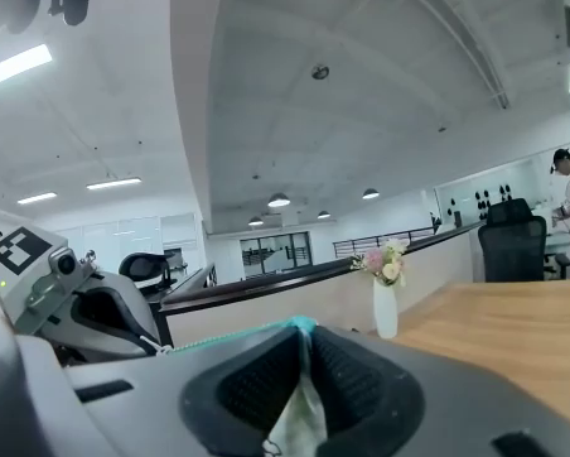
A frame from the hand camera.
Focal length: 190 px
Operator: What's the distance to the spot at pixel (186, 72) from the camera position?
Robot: 33.7 in.
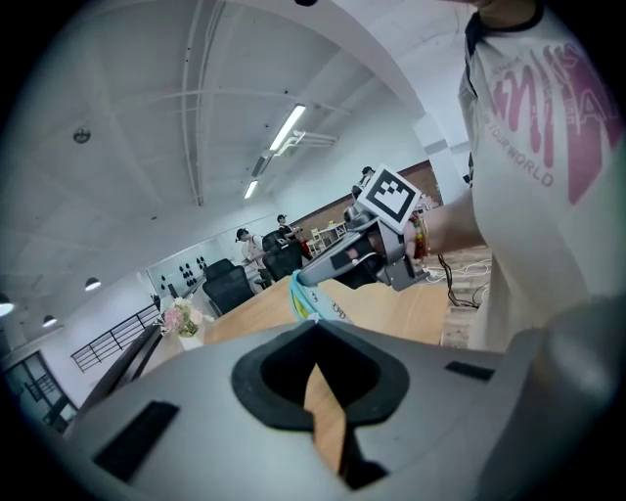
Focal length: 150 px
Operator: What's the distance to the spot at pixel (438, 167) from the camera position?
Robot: 79.5 in.
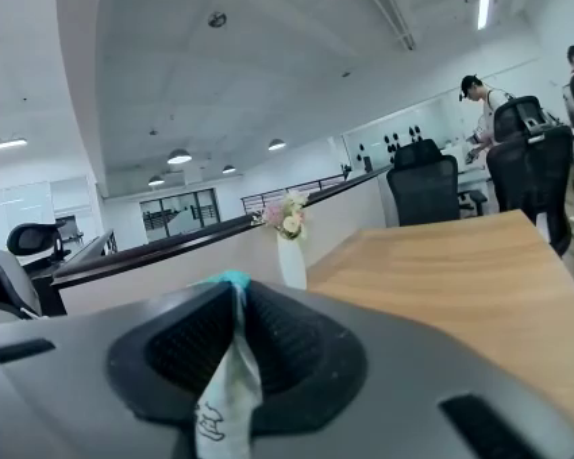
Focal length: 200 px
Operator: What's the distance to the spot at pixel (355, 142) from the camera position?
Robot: 216.6 in.
